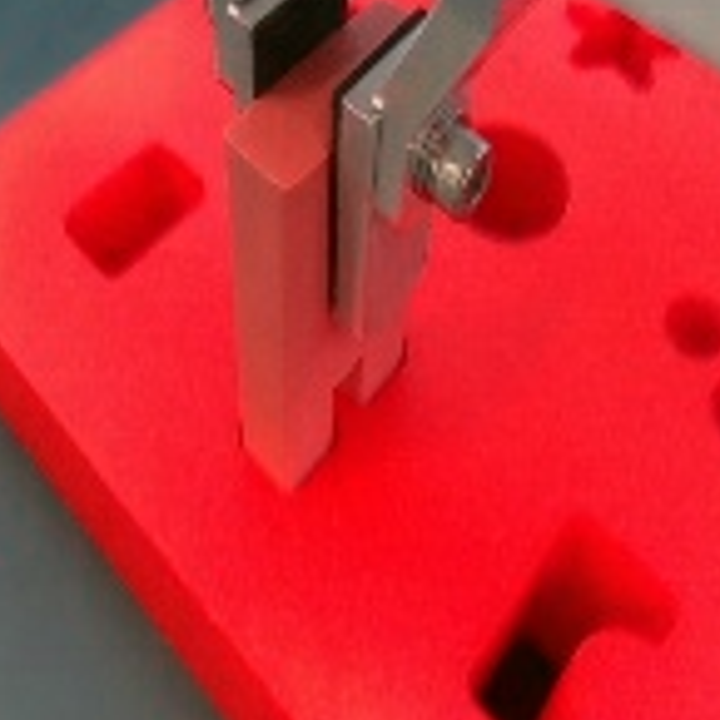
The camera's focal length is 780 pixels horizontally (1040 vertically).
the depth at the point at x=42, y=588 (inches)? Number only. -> 8.0
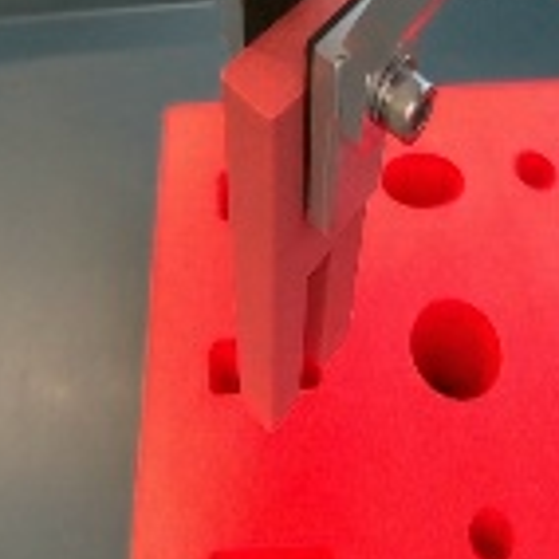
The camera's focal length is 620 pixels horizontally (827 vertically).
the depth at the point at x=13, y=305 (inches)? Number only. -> 12.3
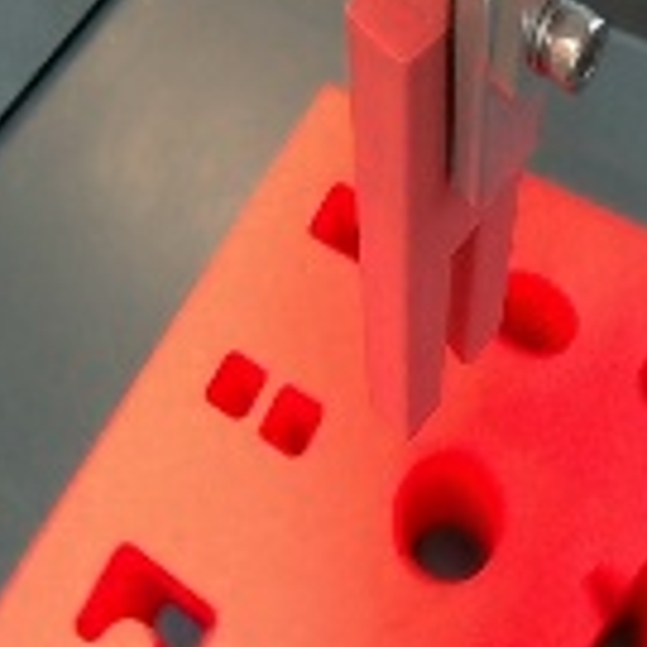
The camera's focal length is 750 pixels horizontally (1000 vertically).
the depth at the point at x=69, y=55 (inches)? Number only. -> 17.5
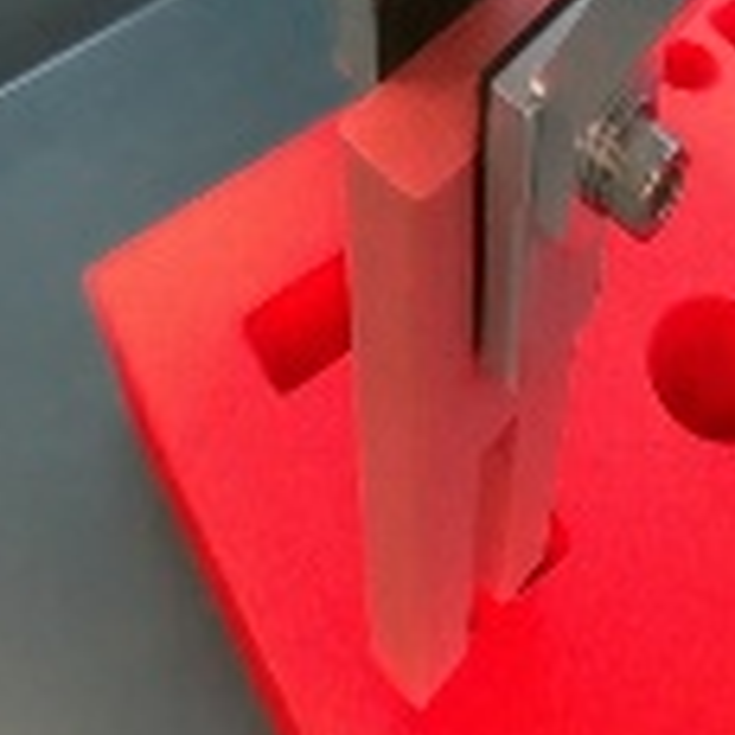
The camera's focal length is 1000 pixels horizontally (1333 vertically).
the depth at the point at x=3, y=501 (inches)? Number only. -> 11.7
